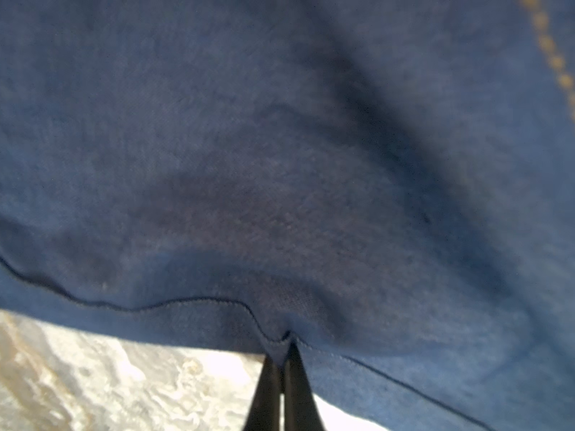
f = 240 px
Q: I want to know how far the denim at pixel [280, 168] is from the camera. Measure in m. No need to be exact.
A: Looks like 0.08 metres.
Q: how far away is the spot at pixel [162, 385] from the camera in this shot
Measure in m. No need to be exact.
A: The spot at pixel [162, 385] sits about 0.10 metres away.
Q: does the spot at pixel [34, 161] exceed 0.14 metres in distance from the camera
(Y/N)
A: N
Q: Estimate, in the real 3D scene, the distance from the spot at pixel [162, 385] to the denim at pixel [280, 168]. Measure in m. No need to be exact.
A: 0.10 metres
